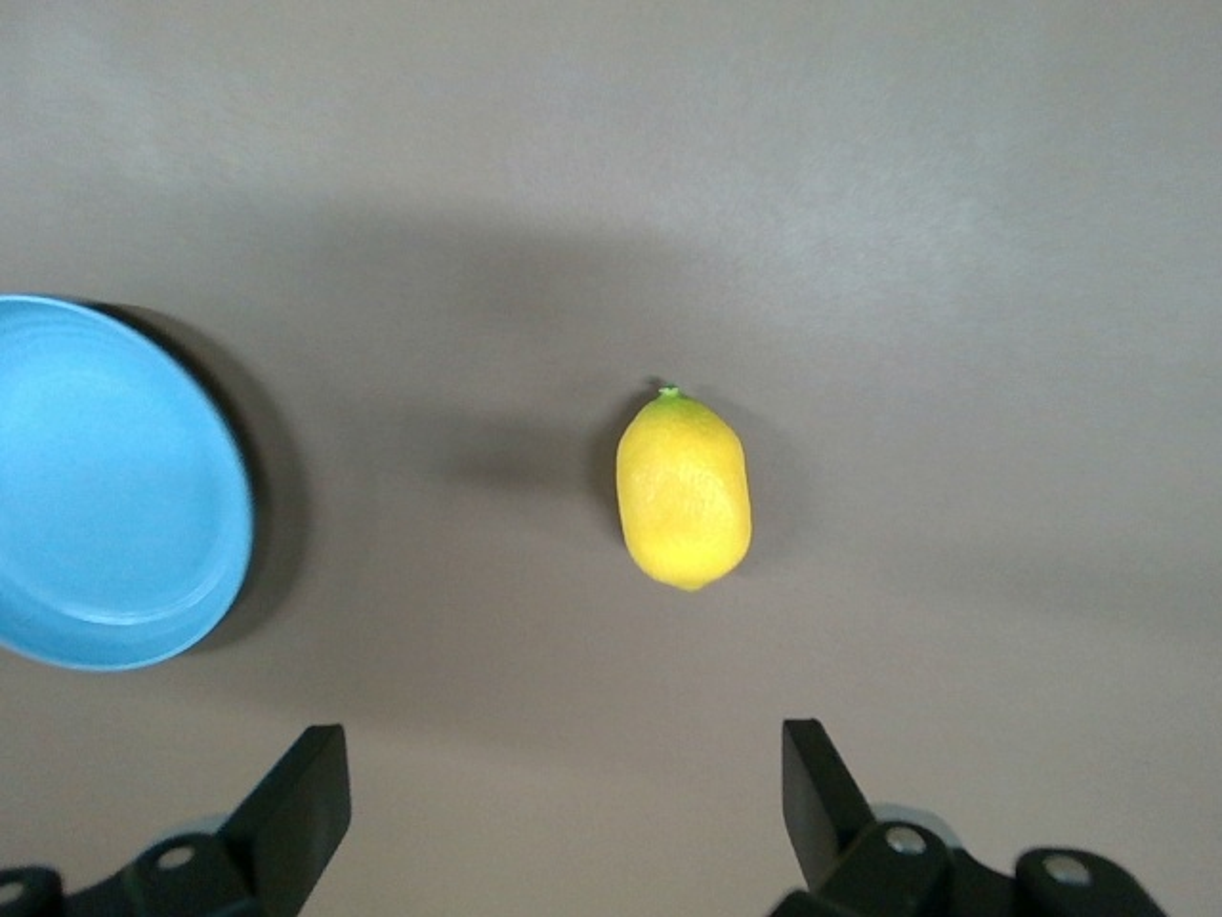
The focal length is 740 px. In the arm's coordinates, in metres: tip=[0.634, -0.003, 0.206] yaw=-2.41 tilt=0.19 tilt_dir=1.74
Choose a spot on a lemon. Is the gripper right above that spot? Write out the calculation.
Lemon: at (680, 463)
Spot straight below the gripper: (623, 498)
Offset right in the image ≈ 0.025 m
Offset up in the image ≈ 0.017 m
Image right, in the arm's axes = (cos(yaw), sin(yaw)) = (cos(-2.41), sin(-2.41)) = (-0.744, -0.668)
Image up, in the arm's axes = (-sin(yaw), cos(yaw)) = (0.668, -0.744)
Move = offset right × image right + offset up × image up = 0.025 × (-0.744, -0.668) + 0.017 × (0.668, -0.744) = (-0.007, -0.029) m
Target = tip + move = (0.634, -0.003) + (-0.007, -0.029) = (0.627, -0.032) m
Distance to move = √((-0.007)² + (-0.029)²) = 0.030 m
Lined up (within 0.02 m)? 0.030 ≥ 0.02, so no
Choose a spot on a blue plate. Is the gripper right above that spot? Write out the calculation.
Blue plate: at (125, 486)
Spot straight below the gripper: (623, 498)
Offset right in the image ≈ -0.261 m
Offset up in the image ≈ -0.011 m
Image right, in the arm's axes = (cos(yaw), sin(yaw)) = (cos(-2.41), sin(-2.41)) = (-0.744, -0.668)
Image up, in the arm's axes = (-sin(yaw), cos(yaw)) = (0.668, -0.744)
Move = offset right × image right + offset up × image up = -0.261 × (-0.744, -0.668) + (-0.011) × (0.668, -0.744) = (0.187, 0.183) m
Target = tip + move = (0.634, -0.003) + (0.187, 0.183) = (0.821, 0.180) m
Distance to move = √(0.187² + 0.183²) = 0.262 m
Lined up (within 0.02 m)? 0.262 ≥ 0.02, so no
